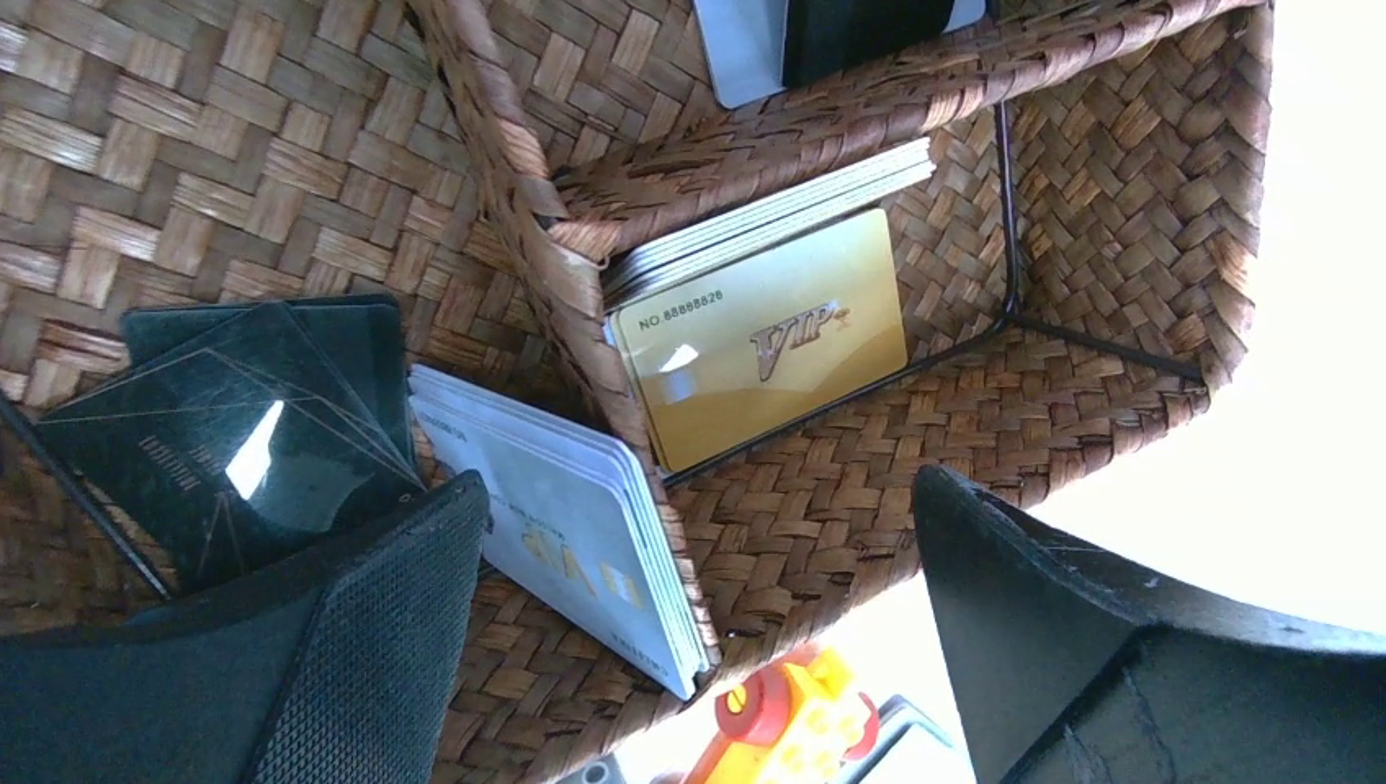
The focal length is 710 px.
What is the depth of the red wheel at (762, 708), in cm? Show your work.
True size ≈ 2.7 cm
Endpoints: (716, 708), (790, 708)
Apparent size = 790 − 716 = 74 px
Depth = focal length × true size / apparent size = 710 × 2.7 / 74 = 25.9 cm
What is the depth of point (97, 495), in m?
0.16
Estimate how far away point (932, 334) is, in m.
0.24
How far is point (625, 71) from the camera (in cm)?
17.0
